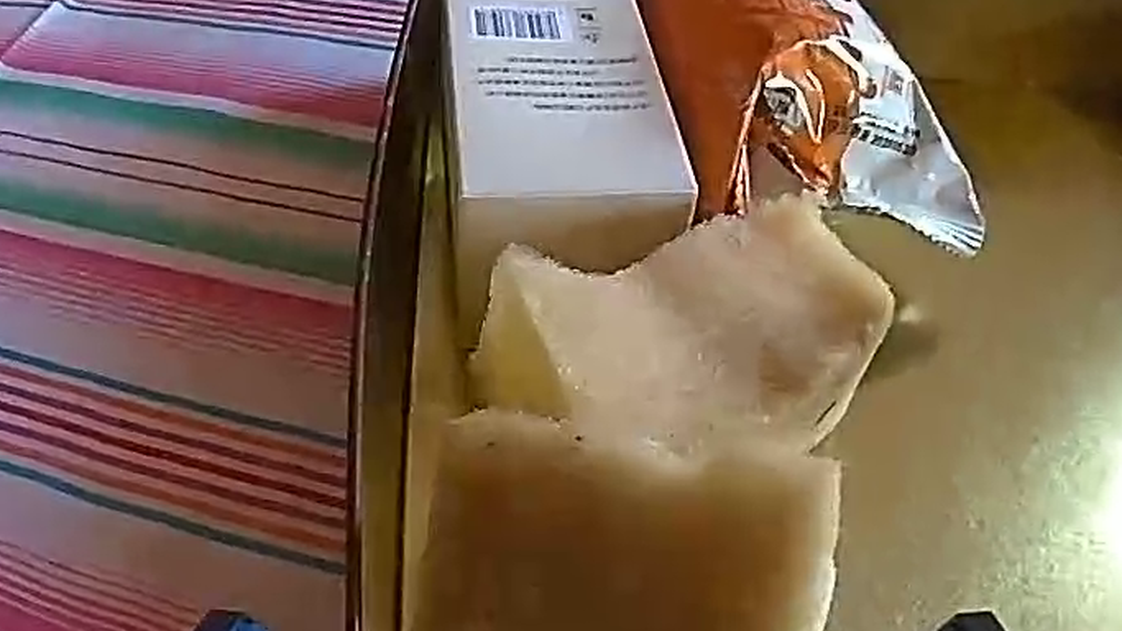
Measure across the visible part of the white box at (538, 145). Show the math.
Real span ≈ 4.8 cm
Opposite edges: (451, 149), (681, 140)
Span in the image = √((681 - 451)² + (149 - 140)²) = 230 px
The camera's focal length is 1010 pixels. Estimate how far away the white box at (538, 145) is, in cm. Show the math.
Depth = focal length × real span / span in the image = 1010 × 4.8 / 230 = 21.1 cm
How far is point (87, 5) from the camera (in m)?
0.306
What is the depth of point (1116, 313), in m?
0.259
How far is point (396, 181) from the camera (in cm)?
20.8
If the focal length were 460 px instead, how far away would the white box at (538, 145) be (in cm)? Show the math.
Depth = focal length × real span / span in the image = 460 × 4.8 / 230 = 9.6 cm
